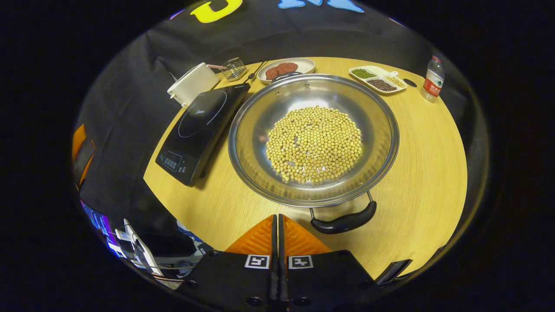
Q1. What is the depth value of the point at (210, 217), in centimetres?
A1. That's 24.7 cm.

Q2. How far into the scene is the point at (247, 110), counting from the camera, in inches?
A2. Close to 9.6 in.

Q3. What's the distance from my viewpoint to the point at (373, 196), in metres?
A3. Roughly 0.172 m.

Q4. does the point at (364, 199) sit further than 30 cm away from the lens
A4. no

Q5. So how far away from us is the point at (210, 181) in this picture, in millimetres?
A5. It's about 286 mm away.

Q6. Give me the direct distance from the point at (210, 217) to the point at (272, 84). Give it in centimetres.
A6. ~34.1 cm

